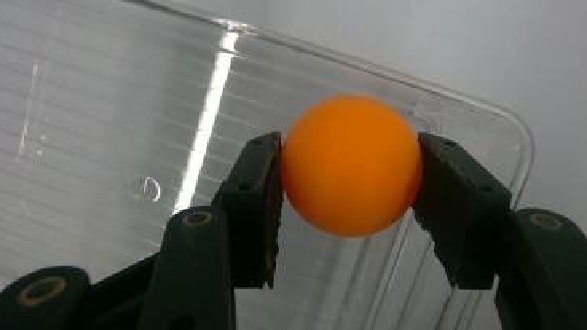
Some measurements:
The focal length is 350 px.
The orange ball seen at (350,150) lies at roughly 3.2 inches from the camera.
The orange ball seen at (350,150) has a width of 1.4 inches.
